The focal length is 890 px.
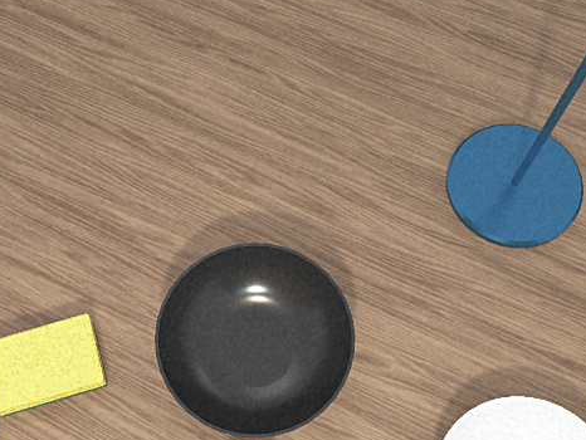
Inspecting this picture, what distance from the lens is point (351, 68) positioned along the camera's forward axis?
935mm

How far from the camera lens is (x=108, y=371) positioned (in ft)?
2.64

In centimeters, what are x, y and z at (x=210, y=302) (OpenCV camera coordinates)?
(-7.7, 7.7, 82.1)

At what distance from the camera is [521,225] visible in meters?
0.86

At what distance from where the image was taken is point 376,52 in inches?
37.14

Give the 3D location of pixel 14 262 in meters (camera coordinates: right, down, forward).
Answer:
(-0.270, 0.041, 0.844)

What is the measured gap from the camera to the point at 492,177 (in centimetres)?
87.5

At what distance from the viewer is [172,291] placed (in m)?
0.79

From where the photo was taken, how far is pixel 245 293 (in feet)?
2.72

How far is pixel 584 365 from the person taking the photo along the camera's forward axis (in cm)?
82.1

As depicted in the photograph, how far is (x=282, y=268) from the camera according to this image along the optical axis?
0.82m

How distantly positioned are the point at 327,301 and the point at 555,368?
0.703ft

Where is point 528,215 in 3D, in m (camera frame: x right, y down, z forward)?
(0.224, -0.004, 0.860)
